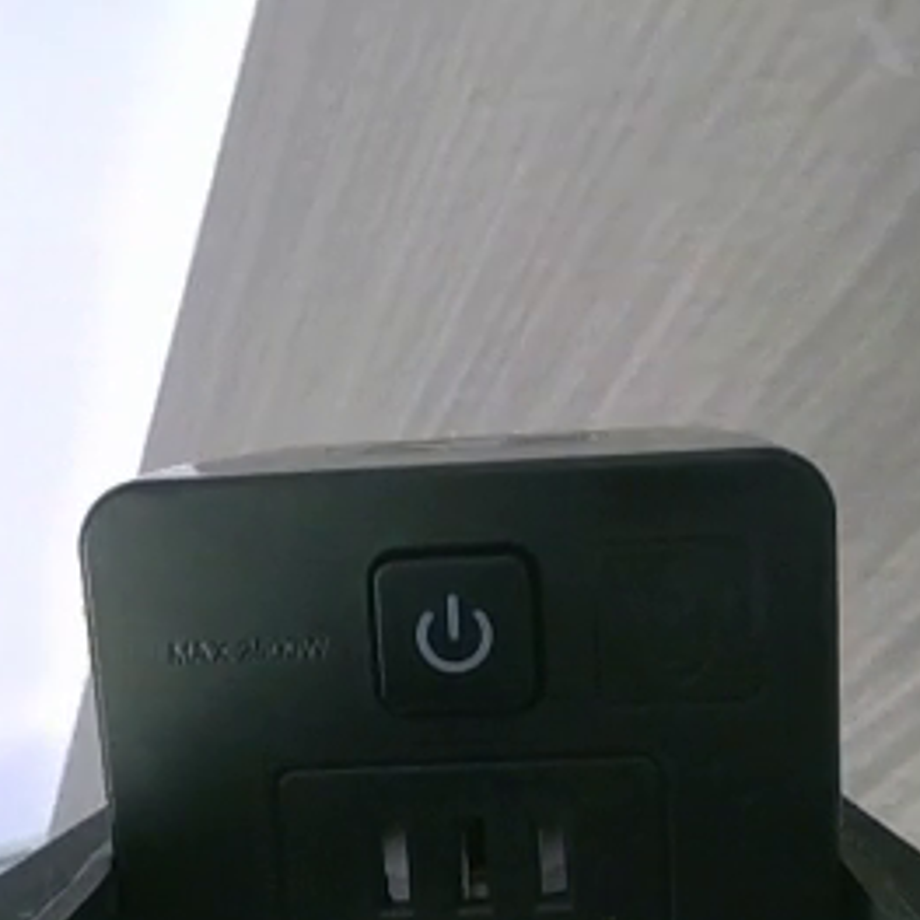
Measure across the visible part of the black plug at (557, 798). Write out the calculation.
True size ≈ 5.8 cm
Endpoints: (112, 809), (836, 792)
Size in pixels = √((836 − 112)² + (809 − 792)²) = 724 px
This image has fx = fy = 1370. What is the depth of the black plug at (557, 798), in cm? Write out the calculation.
Distance from the camera = focal length × true size / size in pixels = 1370 × 5.8 / 724 = 11.0 cm
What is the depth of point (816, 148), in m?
0.244
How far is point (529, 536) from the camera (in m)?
0.106
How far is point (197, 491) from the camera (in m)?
0.108
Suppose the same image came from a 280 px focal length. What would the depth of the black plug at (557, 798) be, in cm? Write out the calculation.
Distance from the camera = focal length × true size / size in pixels = 280 × 5.8 / 724 = 2.2 cm
